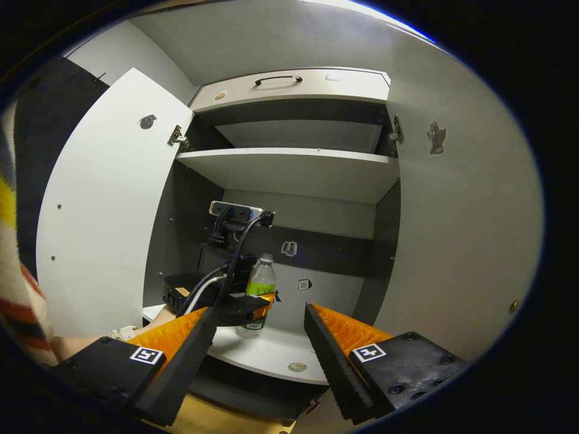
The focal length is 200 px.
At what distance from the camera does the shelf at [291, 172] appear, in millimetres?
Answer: 405 millimetres
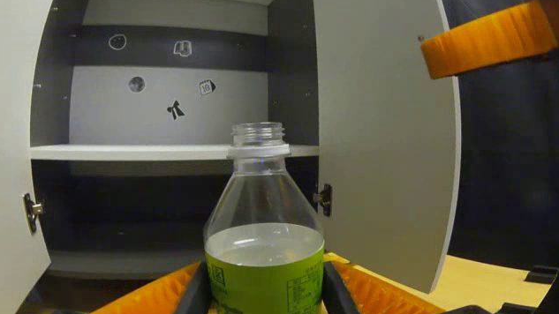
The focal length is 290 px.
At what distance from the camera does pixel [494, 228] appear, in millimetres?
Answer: 863 millimetres
